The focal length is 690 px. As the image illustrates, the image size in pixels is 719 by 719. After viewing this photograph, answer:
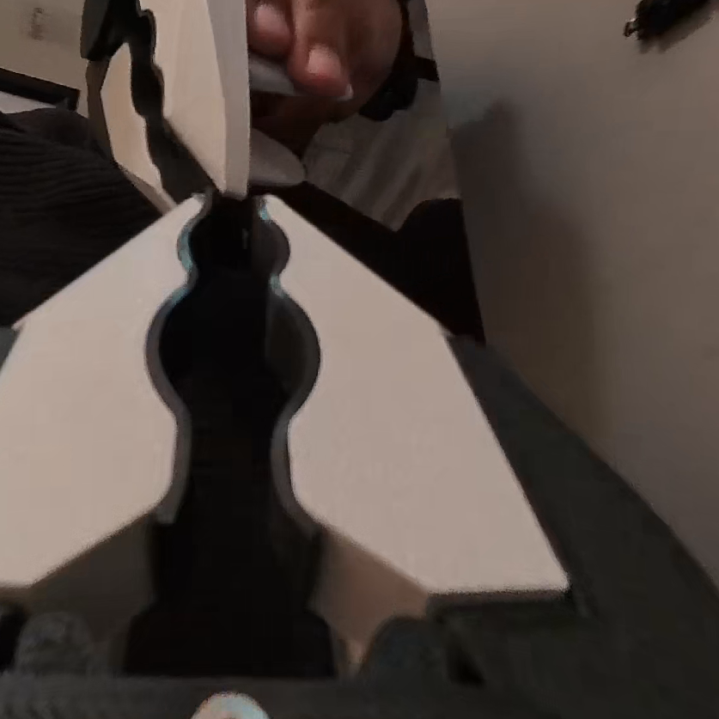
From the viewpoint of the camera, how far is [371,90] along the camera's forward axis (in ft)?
0.794

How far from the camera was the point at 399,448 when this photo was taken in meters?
0.082

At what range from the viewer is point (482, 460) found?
82 millimetres

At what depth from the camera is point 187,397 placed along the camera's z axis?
254mm

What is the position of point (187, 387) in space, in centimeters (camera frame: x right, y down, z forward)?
(-6.6, 0.9, 25.5)

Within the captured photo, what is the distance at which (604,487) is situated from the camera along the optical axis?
82 millimetres

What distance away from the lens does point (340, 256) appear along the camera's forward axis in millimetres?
111

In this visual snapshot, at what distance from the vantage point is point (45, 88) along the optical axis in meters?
0.703

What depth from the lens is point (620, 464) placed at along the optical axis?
182 millimetres

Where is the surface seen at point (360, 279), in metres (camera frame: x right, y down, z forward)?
(-0.001, -0.013, 0.107)

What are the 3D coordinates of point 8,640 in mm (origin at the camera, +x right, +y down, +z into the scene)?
(-31, 24, 60)

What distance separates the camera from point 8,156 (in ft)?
0.921
